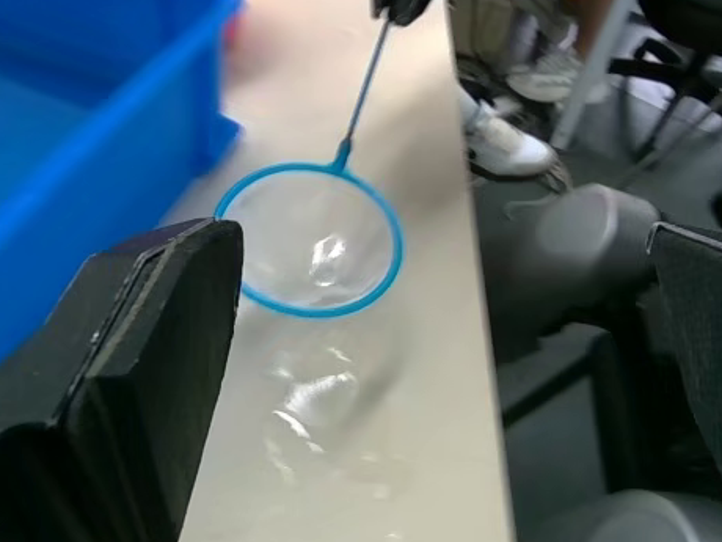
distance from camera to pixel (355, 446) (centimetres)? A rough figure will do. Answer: 24 centimeters
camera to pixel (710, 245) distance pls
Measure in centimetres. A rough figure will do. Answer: 8 centimeters
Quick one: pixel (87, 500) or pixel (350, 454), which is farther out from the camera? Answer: pixel (350, 454)
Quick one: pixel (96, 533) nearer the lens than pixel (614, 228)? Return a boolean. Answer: true
